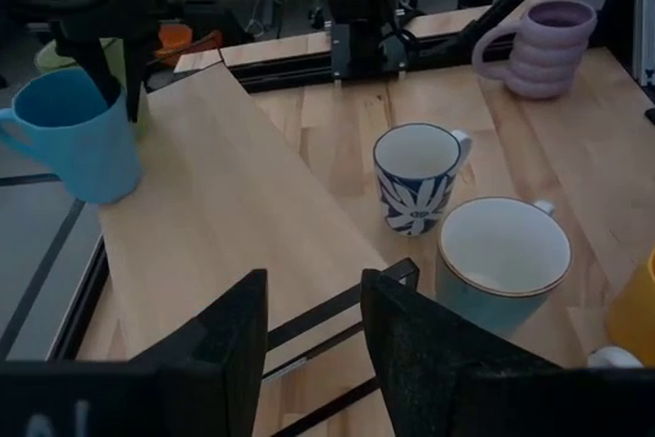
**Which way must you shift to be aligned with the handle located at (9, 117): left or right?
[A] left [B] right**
[A] left

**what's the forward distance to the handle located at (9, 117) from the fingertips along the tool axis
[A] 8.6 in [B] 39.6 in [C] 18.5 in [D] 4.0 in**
[A] 8.6 in

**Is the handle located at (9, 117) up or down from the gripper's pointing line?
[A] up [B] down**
[A] up

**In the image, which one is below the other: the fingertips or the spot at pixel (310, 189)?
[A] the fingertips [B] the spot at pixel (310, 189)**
[A] the fingertips

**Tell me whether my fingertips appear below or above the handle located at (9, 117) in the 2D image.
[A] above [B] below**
[B] below

